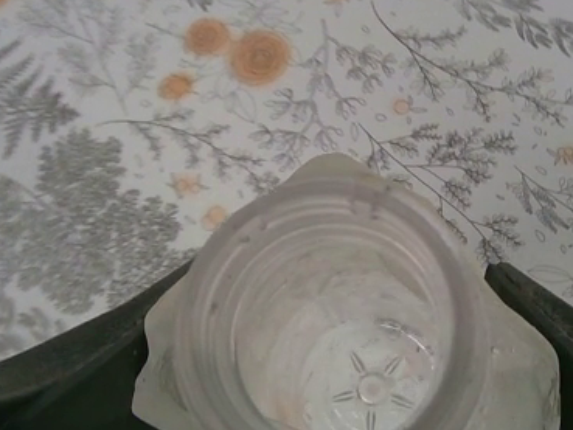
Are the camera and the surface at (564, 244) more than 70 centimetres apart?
no

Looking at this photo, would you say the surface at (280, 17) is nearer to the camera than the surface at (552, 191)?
no

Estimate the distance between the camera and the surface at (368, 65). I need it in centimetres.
Close to 36 centimetres.

